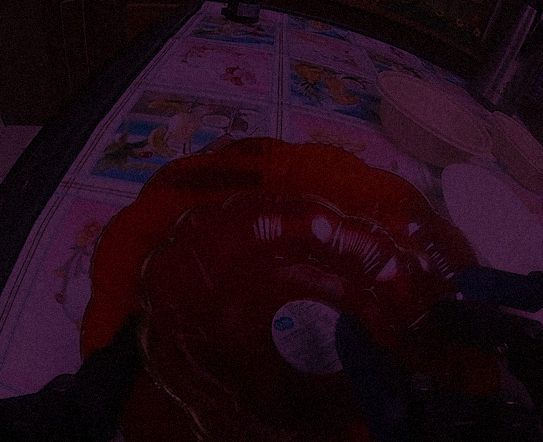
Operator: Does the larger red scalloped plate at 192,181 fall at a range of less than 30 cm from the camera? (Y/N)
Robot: Y
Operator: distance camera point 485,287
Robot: approx. 14.3 cm
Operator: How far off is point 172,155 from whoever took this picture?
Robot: approx. 22.9 cm
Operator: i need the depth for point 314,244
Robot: approx. 17.3 cm
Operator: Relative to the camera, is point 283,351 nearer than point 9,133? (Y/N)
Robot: Y
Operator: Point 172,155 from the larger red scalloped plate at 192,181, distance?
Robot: approx. 8.0 cm
